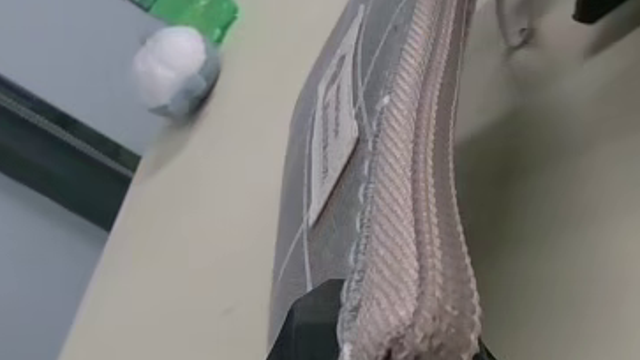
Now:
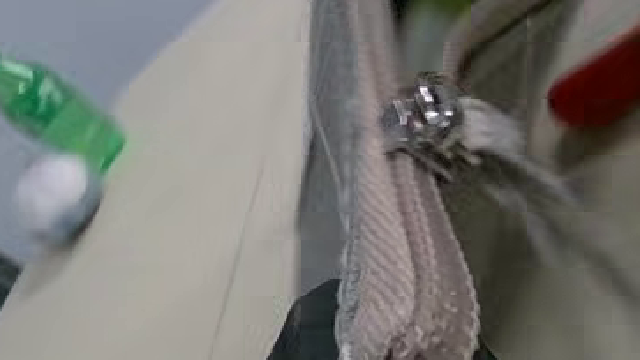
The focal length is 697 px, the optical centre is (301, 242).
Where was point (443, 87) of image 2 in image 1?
moved
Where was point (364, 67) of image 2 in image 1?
moved
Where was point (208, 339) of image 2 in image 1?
hidden
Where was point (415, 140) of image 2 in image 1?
moved
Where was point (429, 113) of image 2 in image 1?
moved
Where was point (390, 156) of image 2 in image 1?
moved
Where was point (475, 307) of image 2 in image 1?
on the gripper
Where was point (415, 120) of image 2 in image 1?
moved
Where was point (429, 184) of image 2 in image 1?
on the gripper
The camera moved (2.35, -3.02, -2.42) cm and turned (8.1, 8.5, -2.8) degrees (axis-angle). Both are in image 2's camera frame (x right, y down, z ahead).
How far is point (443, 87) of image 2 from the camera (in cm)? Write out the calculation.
Match in image 1: it moved, so can't triangulate
Estimated depth ≈ 7.9 cm
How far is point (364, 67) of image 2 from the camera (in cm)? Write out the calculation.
Match in image 1: it moved, so can't triangulate
Estimated depth ≈ 8.5 cm
